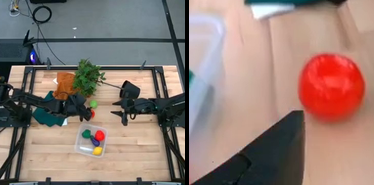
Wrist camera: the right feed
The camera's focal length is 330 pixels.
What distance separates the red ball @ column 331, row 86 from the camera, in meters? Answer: 0.250 m
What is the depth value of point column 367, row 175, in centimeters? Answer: 23.6 cm
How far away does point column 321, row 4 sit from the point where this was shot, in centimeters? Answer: 39.0 cm
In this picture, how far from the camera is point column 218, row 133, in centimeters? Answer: 28.8 cm
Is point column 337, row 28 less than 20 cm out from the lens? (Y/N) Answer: N
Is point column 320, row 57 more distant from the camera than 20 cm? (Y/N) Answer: Y
